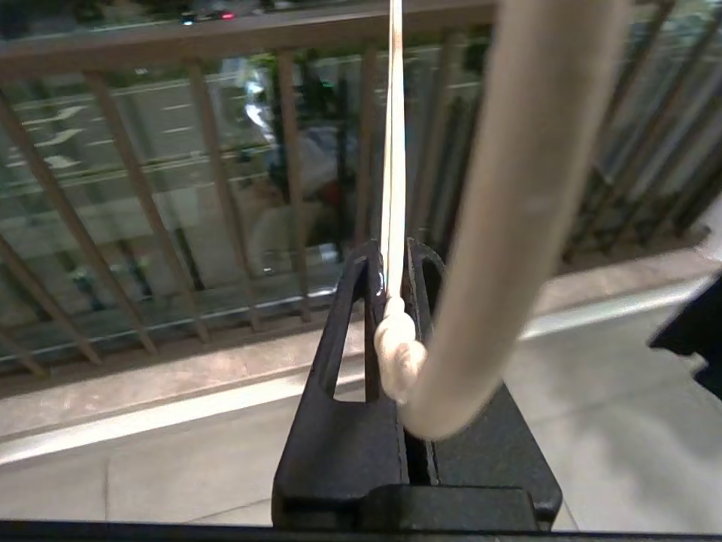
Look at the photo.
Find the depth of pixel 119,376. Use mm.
1246

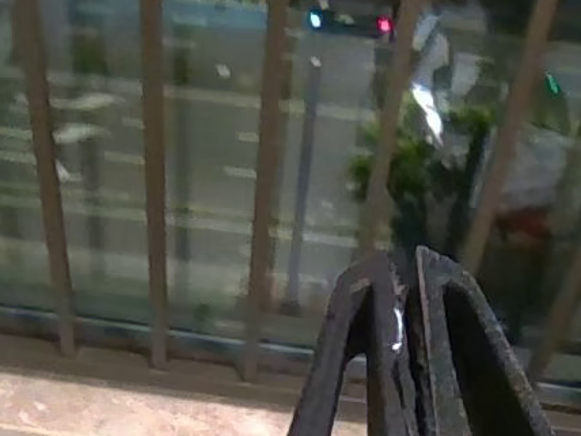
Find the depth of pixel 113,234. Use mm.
1197

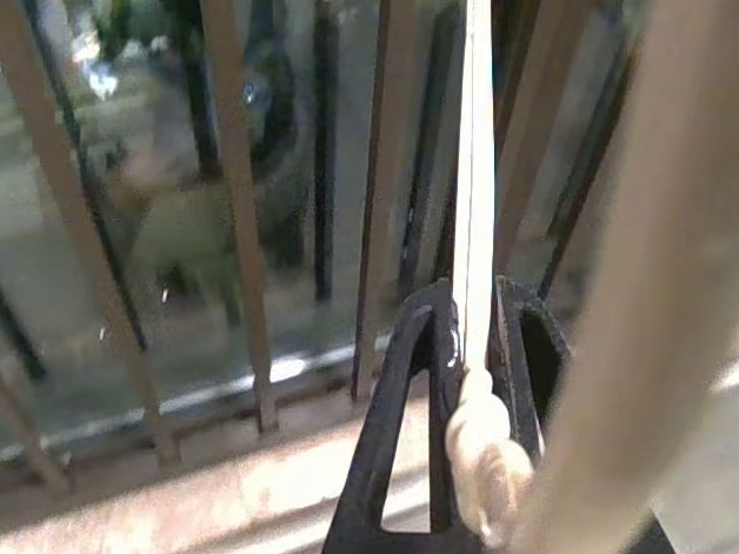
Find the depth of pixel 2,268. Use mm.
694

